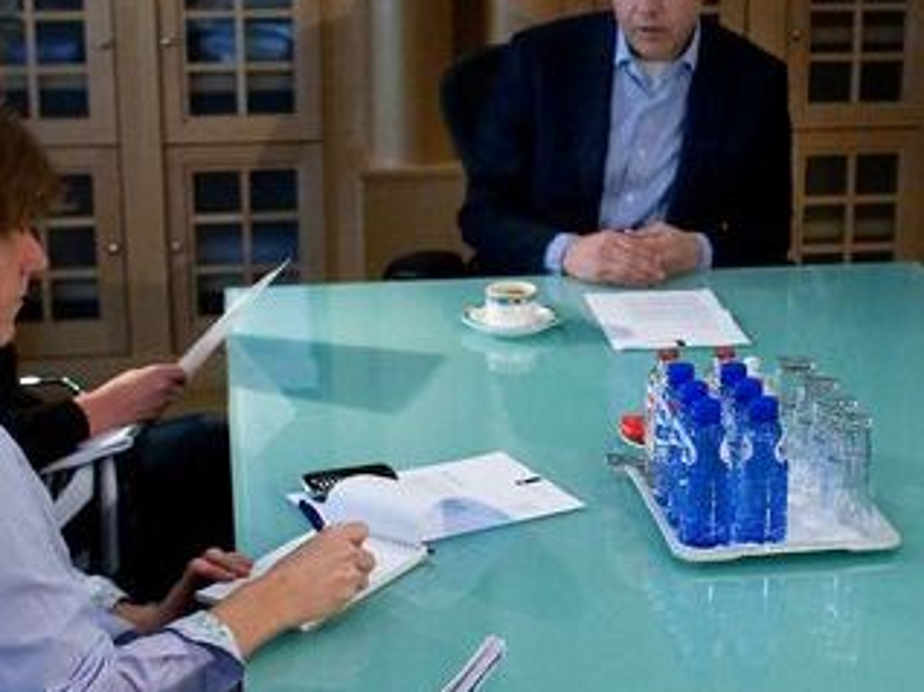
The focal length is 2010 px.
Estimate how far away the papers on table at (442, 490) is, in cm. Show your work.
Edge pixels: (323, 523), (554, 483)
Physical size ≈ 27.0 cm
Size in pixels = √((554 - 323)² + (523 - 483)²) = 234 px
Distance from the camera = focal length × physical size / size in pixels = 2010 × 27.0 / 234 = 231.9 cm
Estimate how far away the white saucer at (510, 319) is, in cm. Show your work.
Edge pixels: (463, 321), (557, 321)
Physical size ≈ 14.2 cm
Size in pixels = 557 - 463 = 94 px
Distance from the camera = focal length × physical size / size in pixels = 2010 × 14.2 / 94 = 303.6 cm
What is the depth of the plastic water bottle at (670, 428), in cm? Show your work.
Edge pixels: (680, 354), (657, 497)
Physical size ≈ 16.5 cm
Size in pixels = √((680 - 657)² + (497 - 354)²) = 145 px
Distance from the camera = focal length × physical size / size in pixels = 2010 × 16.5 / 145 = 228.7 cm
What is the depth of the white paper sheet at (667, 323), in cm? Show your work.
Edge pixels: (584, 294), (749, 341)
Physical size ≈ 26.3 cm
Size in pixels = √((749 - 584)² + (341 - 294)²) = 172 px
Distance from the camera = focal length × physical size / size in pixels = 2010 × 26.3 / 172 = 307.3 cm
